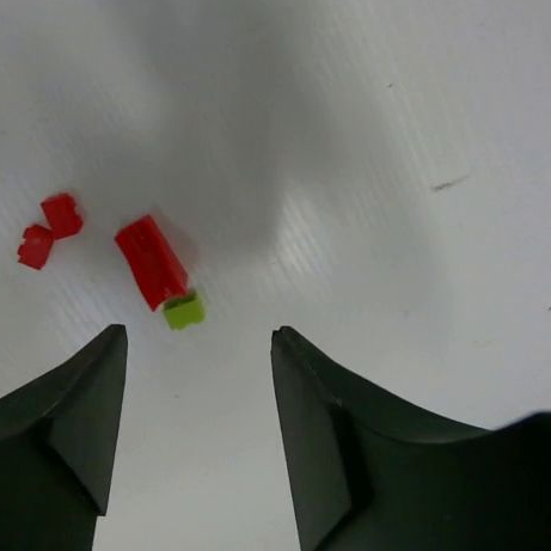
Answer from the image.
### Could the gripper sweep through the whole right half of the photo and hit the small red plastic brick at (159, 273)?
No.

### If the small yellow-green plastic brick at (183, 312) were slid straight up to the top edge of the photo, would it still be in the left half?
Yes.

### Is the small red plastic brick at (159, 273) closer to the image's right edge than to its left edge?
No.

